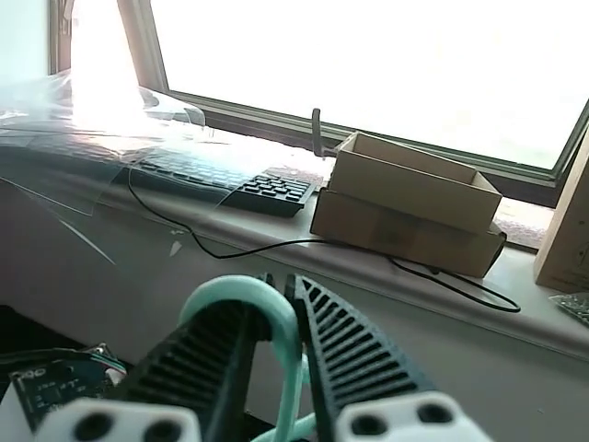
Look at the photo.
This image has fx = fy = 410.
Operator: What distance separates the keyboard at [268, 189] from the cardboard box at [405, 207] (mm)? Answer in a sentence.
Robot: I get 147 millimeters.
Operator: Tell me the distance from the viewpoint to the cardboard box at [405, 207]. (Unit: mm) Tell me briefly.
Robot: About 348 millimeters.
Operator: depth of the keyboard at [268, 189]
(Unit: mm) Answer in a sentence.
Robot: The keyboard at [268, 189] sits about 426 millimeters away.
